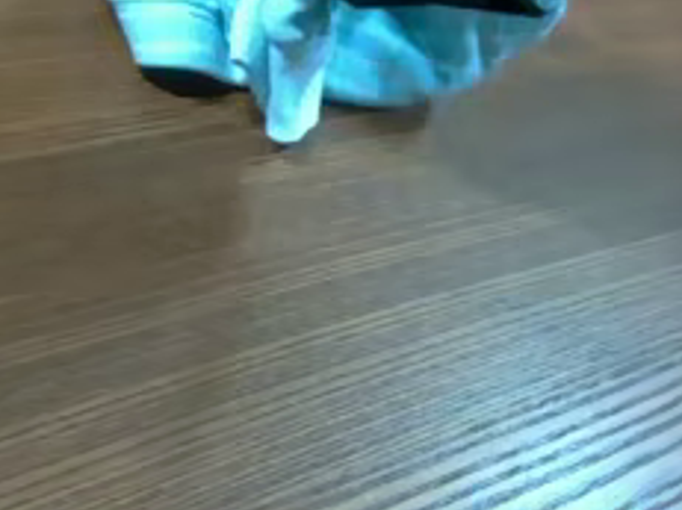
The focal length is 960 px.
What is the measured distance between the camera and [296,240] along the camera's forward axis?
284mm

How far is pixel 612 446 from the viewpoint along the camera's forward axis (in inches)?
10.93

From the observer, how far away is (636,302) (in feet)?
1.065

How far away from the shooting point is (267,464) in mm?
231

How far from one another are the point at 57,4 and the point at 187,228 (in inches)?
4.03

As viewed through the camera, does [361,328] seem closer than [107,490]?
No

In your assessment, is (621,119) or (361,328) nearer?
(361,328)

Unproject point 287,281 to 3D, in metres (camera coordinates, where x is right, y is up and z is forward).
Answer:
(-0.016, -0.008, 0.272)

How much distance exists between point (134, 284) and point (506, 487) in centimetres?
11.1

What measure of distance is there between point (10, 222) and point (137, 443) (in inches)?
2.83

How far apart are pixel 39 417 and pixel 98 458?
17mm

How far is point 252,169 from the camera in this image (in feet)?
0.976

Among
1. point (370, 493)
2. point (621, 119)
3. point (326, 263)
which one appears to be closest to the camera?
point (370, 493)

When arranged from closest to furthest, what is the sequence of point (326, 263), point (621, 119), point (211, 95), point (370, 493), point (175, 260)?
point (370, 493), point (175, 260), point (326, 263), point (211, 95), point (621, 119)

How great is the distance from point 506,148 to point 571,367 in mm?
95

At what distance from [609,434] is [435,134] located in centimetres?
12.1

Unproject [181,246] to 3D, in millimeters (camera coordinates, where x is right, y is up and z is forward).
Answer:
(-45, 2, 265)

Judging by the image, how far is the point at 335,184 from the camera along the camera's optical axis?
0.307m

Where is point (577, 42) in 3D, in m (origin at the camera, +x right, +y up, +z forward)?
(0.100, 0.092, 0.426)

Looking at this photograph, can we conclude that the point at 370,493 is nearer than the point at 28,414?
No

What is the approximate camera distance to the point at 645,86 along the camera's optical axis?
422 mm

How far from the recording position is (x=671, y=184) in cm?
37.9

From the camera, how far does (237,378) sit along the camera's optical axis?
0.243m
